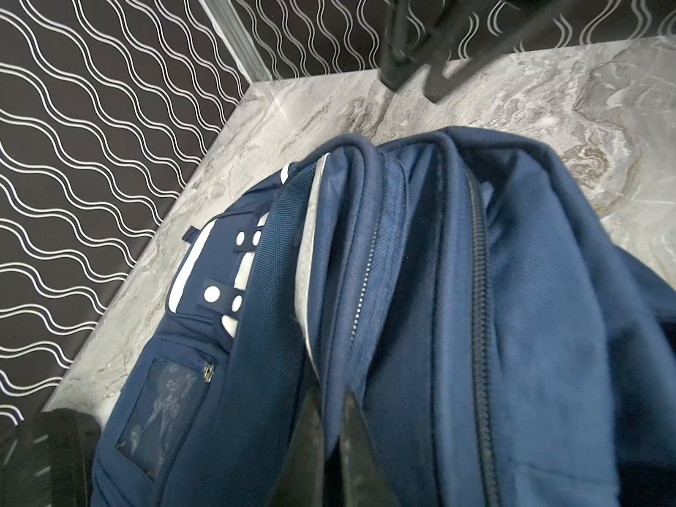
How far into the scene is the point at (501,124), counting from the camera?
Approx. 34.9 centimetres
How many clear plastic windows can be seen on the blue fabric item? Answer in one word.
One
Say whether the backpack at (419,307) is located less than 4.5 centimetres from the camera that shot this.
No
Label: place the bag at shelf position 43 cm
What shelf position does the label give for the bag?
43 cm
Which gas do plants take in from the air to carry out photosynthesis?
Plants take in carbon dioxide for photosynthesis.
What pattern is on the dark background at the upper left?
It has a repeating pattern of light wavy lines.
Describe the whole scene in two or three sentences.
A blue fabric bag with zippers and pale strips lies on a marbled surface. Behind it is a dark area covered in light wavy lines. Dark, blurry gripper parts show at the top and bottom of the view.
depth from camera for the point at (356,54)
Approx. 53.9 centimetres
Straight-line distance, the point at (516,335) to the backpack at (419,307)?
Approx. 3.1 centimetres
